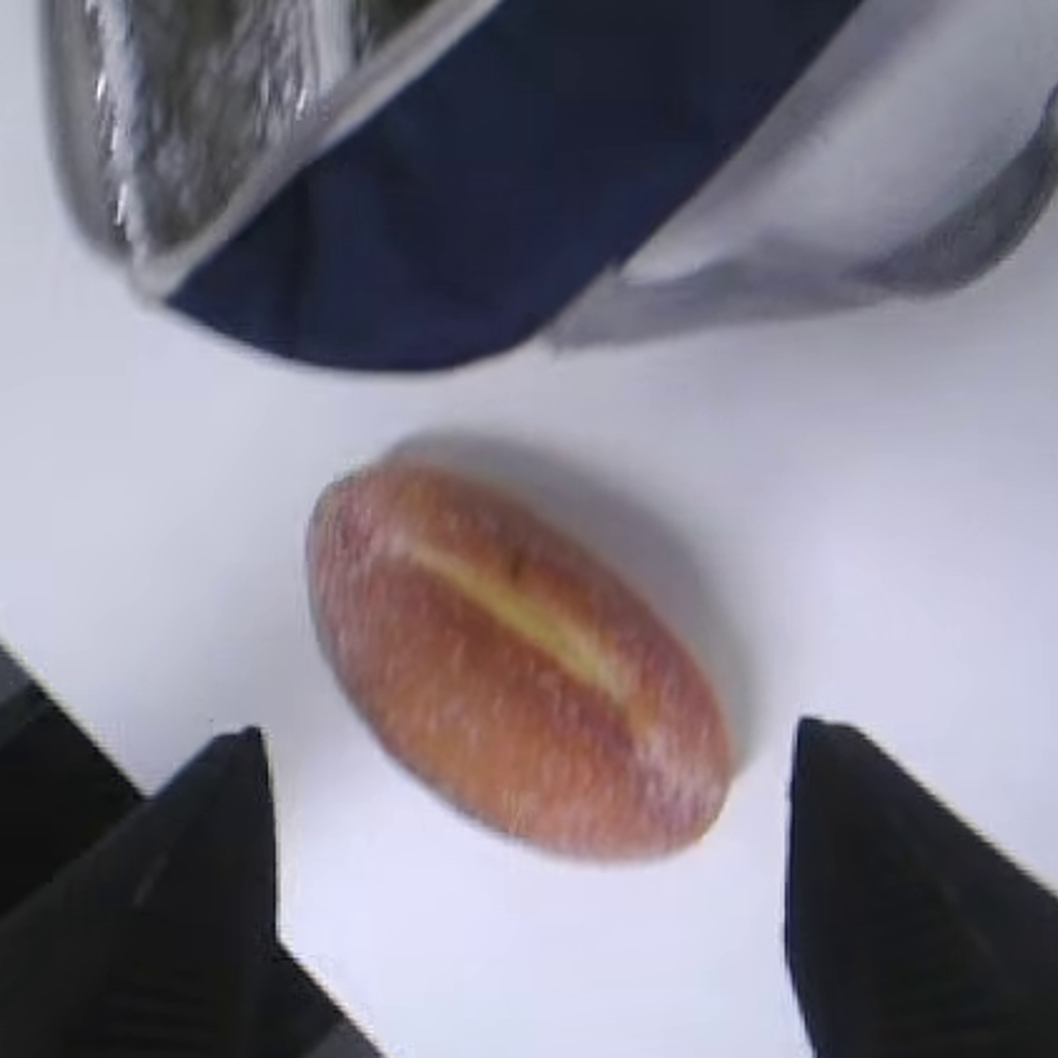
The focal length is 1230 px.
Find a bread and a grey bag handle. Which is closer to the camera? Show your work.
Bread: pixel (497, 658), depth ≈ 25.9 cm
Grey bag handle: pixel (780, 277), depth ≈ 29.4 cm
Compare the depths: 25.9 < 29.4
Closer to the camera: bread
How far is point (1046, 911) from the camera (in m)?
0.086
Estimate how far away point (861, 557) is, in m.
0.299
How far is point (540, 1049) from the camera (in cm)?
33.2
